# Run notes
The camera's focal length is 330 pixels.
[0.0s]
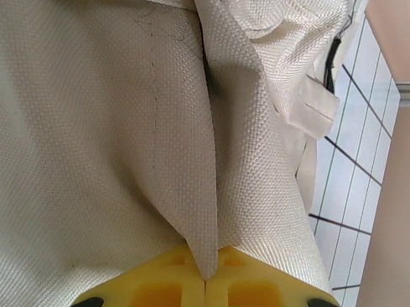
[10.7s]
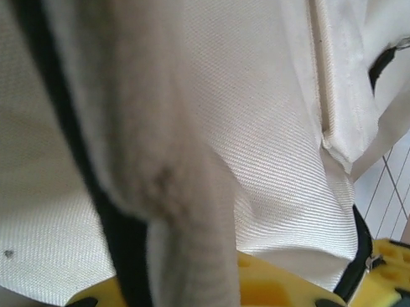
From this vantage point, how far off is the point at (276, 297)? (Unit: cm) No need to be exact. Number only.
7
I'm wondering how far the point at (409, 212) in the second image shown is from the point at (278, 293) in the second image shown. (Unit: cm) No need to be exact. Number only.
77
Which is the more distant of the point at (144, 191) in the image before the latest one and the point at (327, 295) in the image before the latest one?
point at (144, 191) in the image before the latest one
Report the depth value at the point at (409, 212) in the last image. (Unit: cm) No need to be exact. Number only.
71
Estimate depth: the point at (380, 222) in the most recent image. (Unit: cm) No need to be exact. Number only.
55
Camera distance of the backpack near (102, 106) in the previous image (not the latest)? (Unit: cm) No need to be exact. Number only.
9
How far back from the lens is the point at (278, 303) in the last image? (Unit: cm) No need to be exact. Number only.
7
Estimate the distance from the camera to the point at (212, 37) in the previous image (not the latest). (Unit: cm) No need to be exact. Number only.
8
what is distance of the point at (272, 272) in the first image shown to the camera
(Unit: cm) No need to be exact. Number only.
8
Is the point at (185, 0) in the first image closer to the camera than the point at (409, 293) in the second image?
yes
